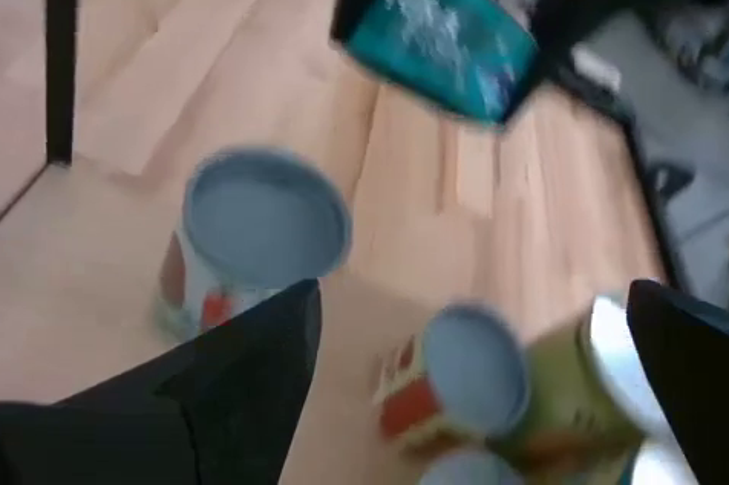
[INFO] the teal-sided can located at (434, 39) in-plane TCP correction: 1.1 centimetres to the left, 5.2 centimetres up.
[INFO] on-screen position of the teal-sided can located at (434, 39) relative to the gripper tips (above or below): Above.
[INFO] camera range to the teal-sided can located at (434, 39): 14.8 centimetres.
